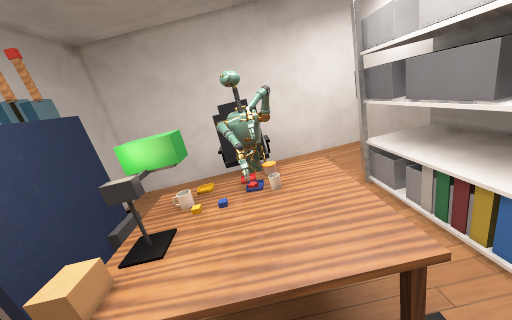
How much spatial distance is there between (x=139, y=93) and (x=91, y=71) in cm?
78.1

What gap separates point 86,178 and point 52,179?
1.066 feet

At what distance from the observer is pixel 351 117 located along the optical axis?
3773 mm

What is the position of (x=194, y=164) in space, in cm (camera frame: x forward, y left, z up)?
(386.9, 117.9, -8.6)

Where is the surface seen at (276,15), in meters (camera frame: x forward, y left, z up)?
(3.210, -0.326, 2.298)

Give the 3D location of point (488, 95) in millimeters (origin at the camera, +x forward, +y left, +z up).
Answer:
(1072, -1235, 343)

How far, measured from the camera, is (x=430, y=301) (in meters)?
1.139

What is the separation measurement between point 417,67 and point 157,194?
3975 mm

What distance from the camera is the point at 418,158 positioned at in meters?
1.619

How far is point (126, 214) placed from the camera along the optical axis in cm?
242.9

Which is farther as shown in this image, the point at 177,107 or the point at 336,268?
the point at 177,107

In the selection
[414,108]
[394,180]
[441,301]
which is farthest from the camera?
[414,108]

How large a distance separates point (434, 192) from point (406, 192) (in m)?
0.319

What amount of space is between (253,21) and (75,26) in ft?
7.957

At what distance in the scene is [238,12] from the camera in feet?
10.393

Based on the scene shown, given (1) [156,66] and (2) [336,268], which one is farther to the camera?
(1) [156,66]

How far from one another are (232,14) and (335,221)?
3.518 meters

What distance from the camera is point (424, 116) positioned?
2473 millimetres

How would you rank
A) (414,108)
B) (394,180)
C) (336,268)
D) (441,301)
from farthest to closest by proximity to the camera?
(414,108)
(394,180)
(441,301)
(336,268)

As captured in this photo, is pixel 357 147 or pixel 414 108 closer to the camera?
pixel 414 108

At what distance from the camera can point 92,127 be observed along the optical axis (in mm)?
3148

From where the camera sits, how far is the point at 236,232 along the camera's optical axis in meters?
0.930

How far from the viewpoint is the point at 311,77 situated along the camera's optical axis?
3520mm
